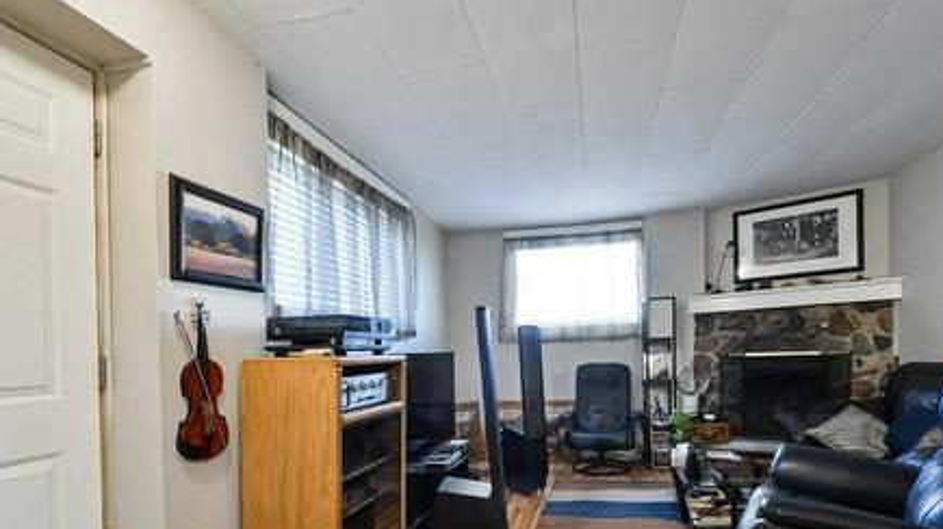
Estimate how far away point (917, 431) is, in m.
2.79
